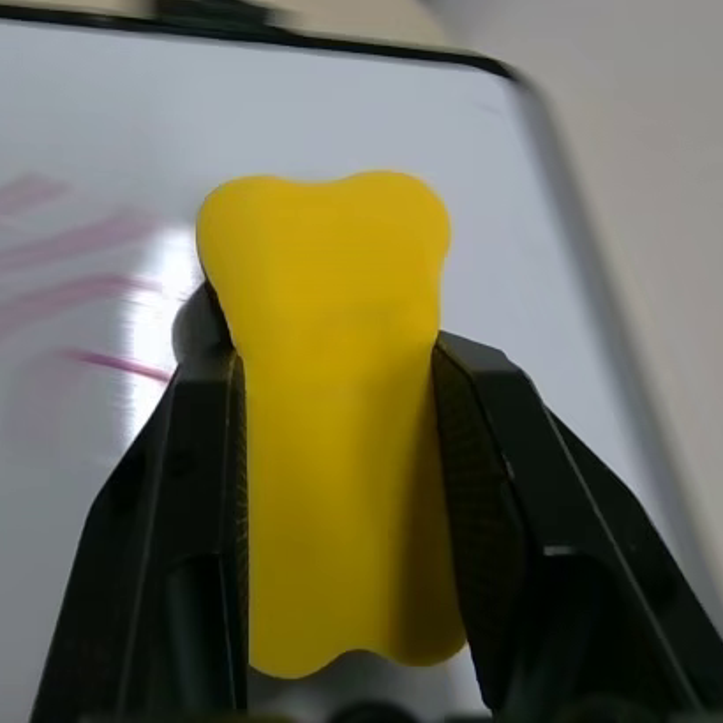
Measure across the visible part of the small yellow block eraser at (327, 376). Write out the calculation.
Actual size ≈ 6.4 cm
Edges: (321, 183), (338, 654)
Size in pixels = √((338 − 321)² + (654 − 183)²) = 471 px
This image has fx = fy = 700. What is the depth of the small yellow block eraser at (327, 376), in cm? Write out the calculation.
Distance from the camera = focal length × actual size ÷ size in pixels = 700 × 6.4 ÷ 471 = 9.5 cm
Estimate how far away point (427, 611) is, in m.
0.084
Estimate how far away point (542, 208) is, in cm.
13.6
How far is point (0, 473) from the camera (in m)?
0.097
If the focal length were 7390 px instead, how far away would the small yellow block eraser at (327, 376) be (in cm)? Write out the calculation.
Distance from the camera = focal length × actual size ÷ size in pixels = 7390 × 6.4 ÷ 471 = 100.4 cm
